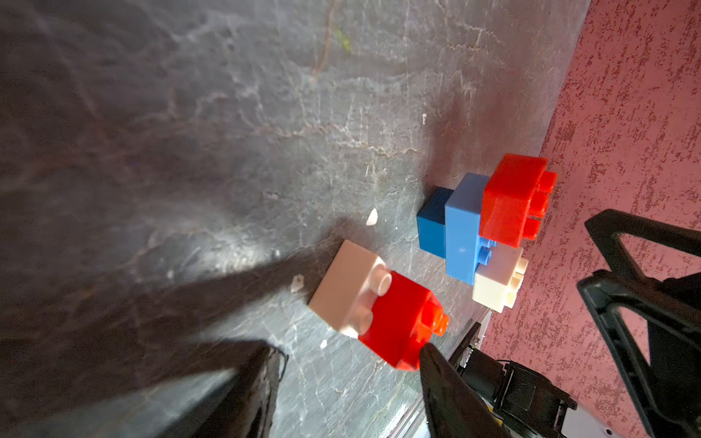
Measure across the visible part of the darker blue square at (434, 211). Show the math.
Physical size ~ 4.4 cm
Endpoints: (429, 252), (437, 187)
Apparent size = sqrt((437 - 429)**2 + (252 - 187)**2) = 65 px
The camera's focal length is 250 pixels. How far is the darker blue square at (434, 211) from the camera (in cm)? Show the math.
Distance from the camera = focal length * physical size / apparent size = 250 * 4.4 / 65 = 16.9 cm
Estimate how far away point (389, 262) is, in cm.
15.1
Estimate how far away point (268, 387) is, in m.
0.085
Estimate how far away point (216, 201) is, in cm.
6.6
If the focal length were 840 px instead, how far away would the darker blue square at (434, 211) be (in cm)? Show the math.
Distance from the camera = focal length * physical size / apparent size = 840 * 4.4 / 65 = 56.9 cm
